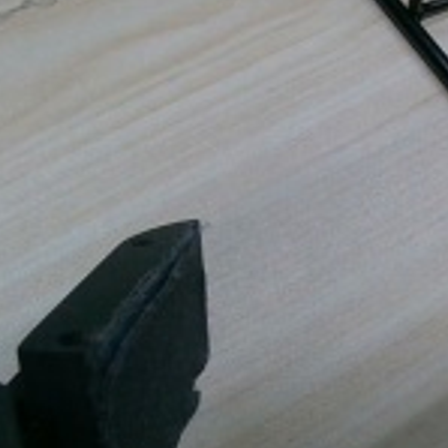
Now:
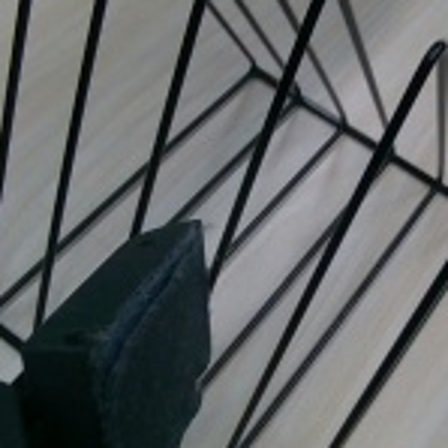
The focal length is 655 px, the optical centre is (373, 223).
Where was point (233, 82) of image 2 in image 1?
out of view
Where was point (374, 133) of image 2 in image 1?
out of view
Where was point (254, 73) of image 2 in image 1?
out of view
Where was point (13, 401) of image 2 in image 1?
on the gripper
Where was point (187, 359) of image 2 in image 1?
on the gripper
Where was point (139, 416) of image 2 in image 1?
on the gripper
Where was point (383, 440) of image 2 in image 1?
out of view
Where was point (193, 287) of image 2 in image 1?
on the gripper
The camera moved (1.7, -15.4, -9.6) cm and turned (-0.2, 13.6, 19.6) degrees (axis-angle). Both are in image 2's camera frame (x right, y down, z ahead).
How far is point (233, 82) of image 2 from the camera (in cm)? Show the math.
Same point in image 1: out of view, so can't triangulate
Estimated depth ≈ 37.3 cm
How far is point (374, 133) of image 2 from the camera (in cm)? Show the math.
Same point in image 1: out of view, so can't triangulate
Estimated depth ≈ 37.1 cm
